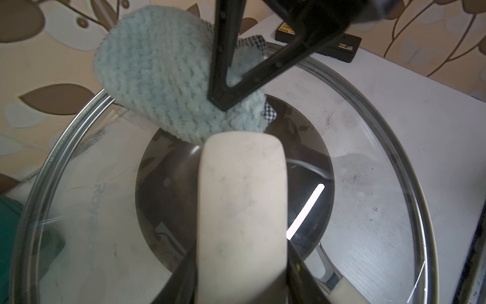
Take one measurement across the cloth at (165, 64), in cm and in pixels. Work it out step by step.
Actual size ~ 14.3 cm
Endpoints: (110, 31), (267, 124)
Apparent size = sqrt((267 - 110)**2 + (124 - 31)**2) = 182 px
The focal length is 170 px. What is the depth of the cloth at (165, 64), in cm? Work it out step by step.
Distance from the camera = focal length * actual size / apparent size = 170 * 14.3 / 182 = 13.4 cm
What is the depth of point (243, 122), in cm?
11.7
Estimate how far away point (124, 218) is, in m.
0.33
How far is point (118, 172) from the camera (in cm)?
37.1
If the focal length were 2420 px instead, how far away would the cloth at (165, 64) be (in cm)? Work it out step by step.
Distance from the camera = focal length * actual size / apparent size = 2420 * 14.3 / 182 = 190.1 cm
